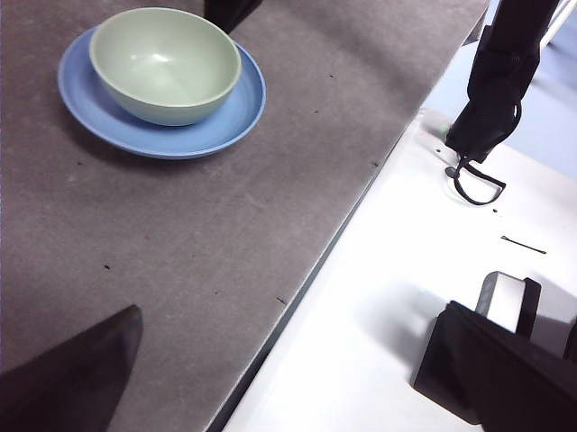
Can you work out the 3D position of the white platform relative to the camera? Please use x forward, y left, z up and give the numbers in mm. -> (448, -134, -36)
